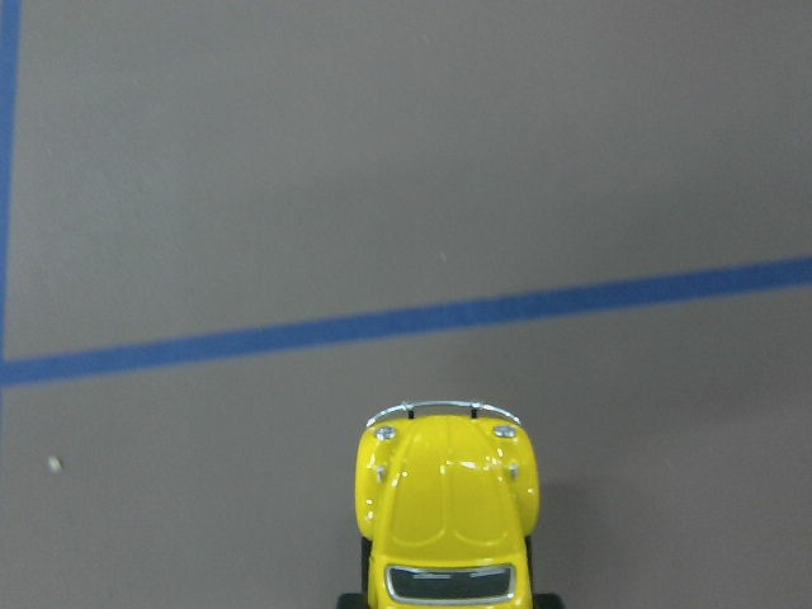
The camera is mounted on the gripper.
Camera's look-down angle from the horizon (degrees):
76
